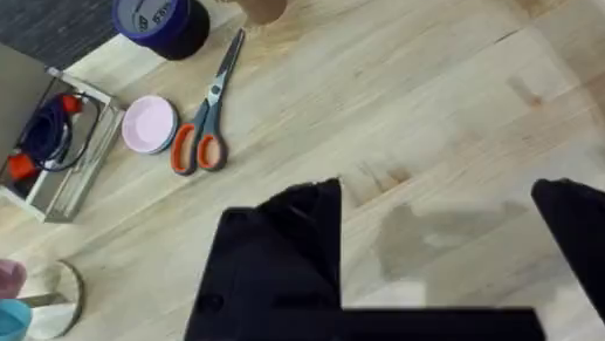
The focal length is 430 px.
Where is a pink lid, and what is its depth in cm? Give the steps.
Pixel: (150, 120)
Edge pixels: (149, 95), (149, 152)
Size in pixels = 152 - 95 = 57 px
True size ≈ 7.9 cm
Distance from the camera = focal length · true size / size in pixels = 430 · 7.9 / 57 = 59.6 cm
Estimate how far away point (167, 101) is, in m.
0.573
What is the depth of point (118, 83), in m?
0.622
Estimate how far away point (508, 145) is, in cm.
46.6
